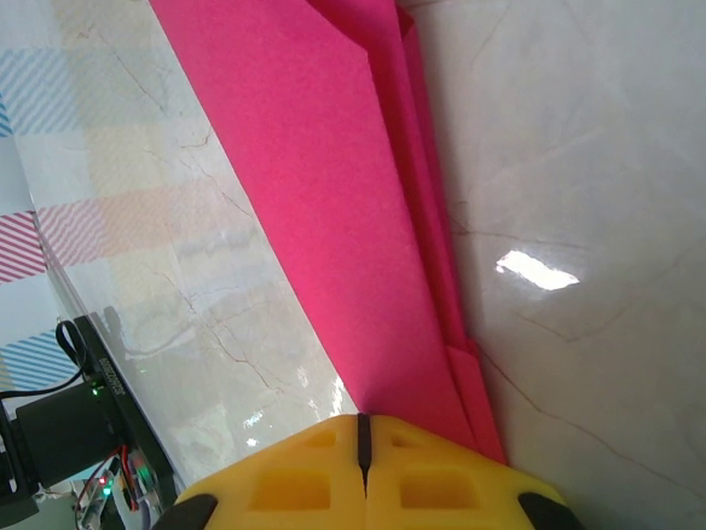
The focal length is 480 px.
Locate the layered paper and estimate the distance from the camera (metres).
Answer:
(341,190), 0.076 metres

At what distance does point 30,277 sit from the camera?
58.6 centimetres

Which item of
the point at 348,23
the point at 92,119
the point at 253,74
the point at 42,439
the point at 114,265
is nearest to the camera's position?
the point at 348,23

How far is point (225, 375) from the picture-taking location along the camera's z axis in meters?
0.161

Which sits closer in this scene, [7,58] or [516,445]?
[516,445]

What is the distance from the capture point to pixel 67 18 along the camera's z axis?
0.188m

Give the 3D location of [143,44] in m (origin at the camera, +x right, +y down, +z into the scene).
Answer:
(-0.059, -0.062, 0.134)

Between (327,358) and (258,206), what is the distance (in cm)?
3.6

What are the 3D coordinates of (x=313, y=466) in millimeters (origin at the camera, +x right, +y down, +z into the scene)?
(-6, 30, 71)

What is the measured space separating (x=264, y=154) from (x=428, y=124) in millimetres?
41

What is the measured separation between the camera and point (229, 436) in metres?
0.180

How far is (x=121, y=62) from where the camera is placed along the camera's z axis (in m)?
0.152

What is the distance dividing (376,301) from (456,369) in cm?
1.7

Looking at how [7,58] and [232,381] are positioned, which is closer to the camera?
[232,381]

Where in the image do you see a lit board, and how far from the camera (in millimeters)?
(105, 485), 379 millimeters

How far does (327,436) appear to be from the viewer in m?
0.081

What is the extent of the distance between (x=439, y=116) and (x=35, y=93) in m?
0.328

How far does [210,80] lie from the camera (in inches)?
4.01

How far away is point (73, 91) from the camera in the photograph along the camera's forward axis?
0.709 feet
